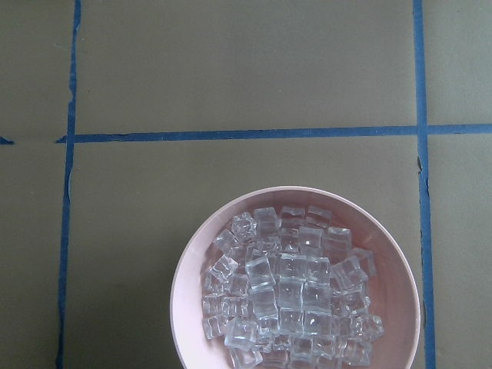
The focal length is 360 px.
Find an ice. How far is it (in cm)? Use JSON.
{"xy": [258, 270], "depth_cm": 33.7}
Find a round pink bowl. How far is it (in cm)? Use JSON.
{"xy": [392, 288], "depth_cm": 31.5}
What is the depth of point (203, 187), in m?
0.406
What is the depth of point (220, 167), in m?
0.406
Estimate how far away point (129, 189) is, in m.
0.416
